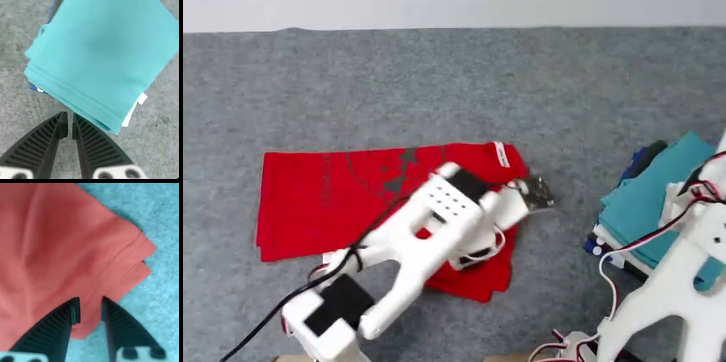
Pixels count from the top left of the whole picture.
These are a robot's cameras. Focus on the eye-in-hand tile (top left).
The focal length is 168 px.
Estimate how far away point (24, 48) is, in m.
0.261
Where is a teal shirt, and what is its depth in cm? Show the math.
Pixel: (105, 63)
Edge pixels: (56, 12), (151, 83)
Apparent size = √((151 − 56)² + (83 − 12)²) = 119 px
Physical size ≈ 13.9 cm
Depth = focal length × physical size / apparent size = 168 × 13.9 / 119 = 19.6 cm
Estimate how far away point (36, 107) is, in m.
0.272
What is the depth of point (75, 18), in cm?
19.0
